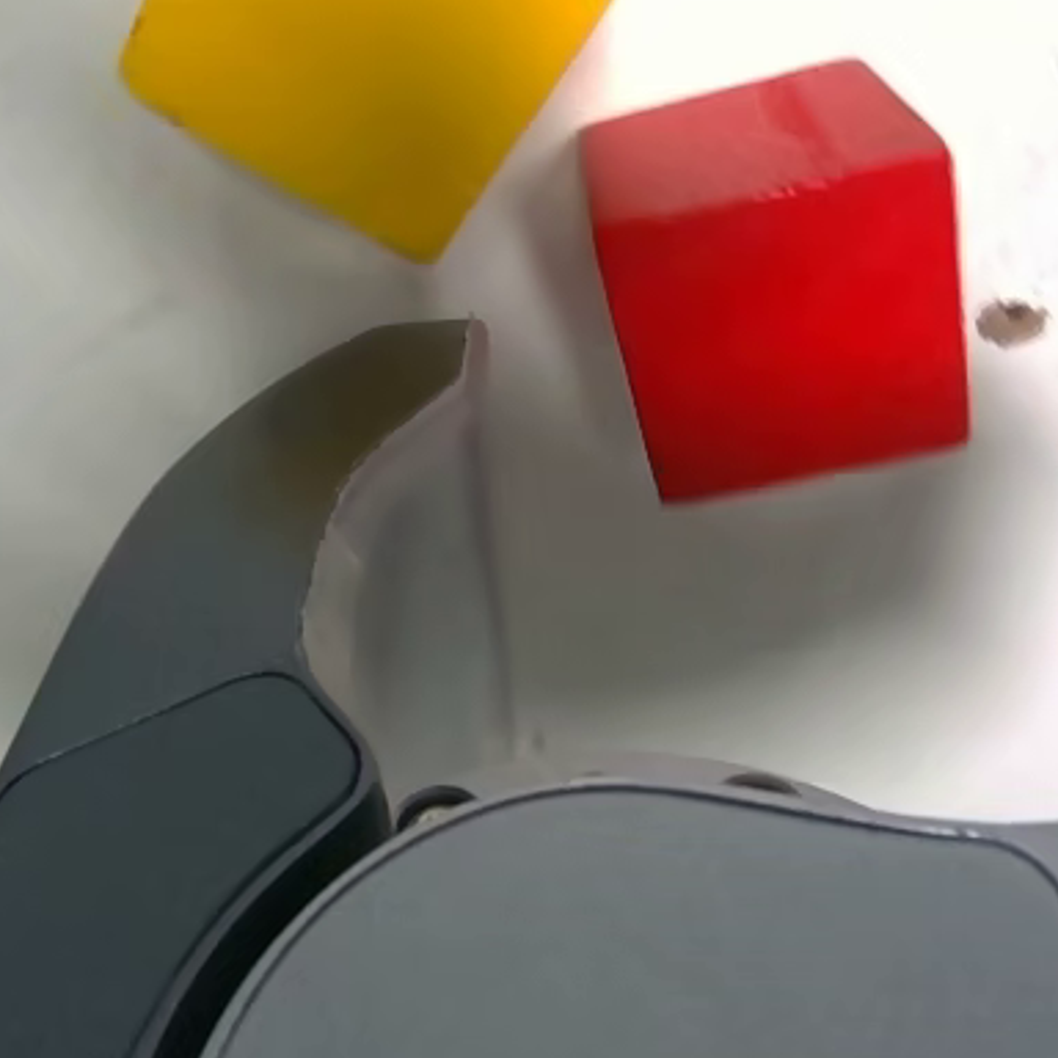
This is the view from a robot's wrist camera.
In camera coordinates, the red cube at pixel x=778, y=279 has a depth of 5in.
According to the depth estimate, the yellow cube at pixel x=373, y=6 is 4in from the camera.
